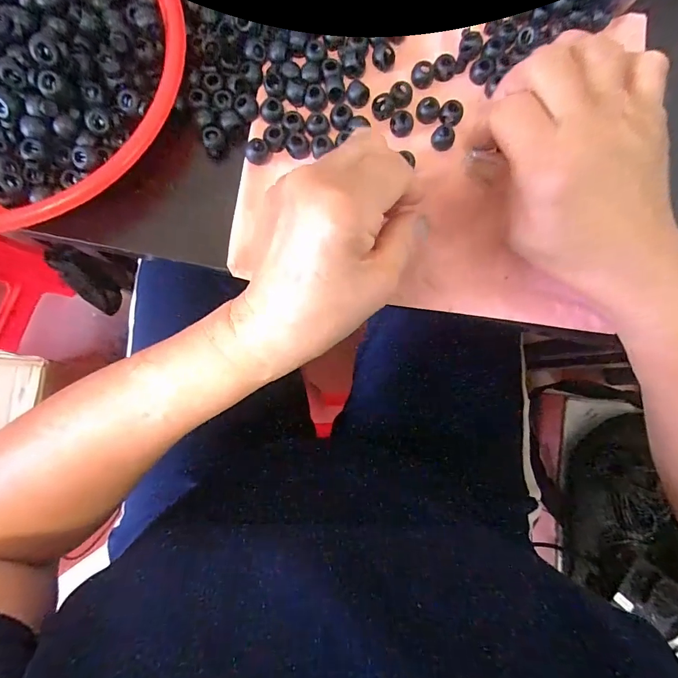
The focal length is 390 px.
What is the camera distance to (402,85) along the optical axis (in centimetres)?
26.6

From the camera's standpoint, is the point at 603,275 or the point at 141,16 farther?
the point at 141,16

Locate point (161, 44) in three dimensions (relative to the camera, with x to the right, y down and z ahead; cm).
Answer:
(-11.2, -18.6, 24.7)

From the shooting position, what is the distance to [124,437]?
20.3 cm

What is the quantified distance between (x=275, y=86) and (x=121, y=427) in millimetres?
231

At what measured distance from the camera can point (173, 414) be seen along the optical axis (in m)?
0.204

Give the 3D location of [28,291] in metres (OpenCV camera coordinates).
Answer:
(-0.686, -0.105, 0.864)

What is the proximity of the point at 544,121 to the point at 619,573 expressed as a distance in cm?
55.6

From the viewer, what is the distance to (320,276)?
6.93 inches

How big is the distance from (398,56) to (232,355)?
9.45 inches

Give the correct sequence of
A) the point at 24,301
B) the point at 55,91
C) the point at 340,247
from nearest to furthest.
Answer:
the point at 340,247 < the point at 55,91 < the point at 24,301

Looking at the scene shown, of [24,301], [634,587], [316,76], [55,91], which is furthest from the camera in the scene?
[24,301]

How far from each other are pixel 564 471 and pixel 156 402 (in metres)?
0.544

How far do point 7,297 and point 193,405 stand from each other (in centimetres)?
89.8

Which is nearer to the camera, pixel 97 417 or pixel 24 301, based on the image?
pixel 97 417

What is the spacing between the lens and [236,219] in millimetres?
252

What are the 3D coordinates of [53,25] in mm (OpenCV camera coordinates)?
(-167, -183, 229)

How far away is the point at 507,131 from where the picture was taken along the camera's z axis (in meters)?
0.207

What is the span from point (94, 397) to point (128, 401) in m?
0.020

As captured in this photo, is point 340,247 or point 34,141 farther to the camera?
point 34,141

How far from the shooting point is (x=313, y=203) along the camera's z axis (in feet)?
0.552

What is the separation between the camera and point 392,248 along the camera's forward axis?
0.197m

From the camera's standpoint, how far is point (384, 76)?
0.272 meters
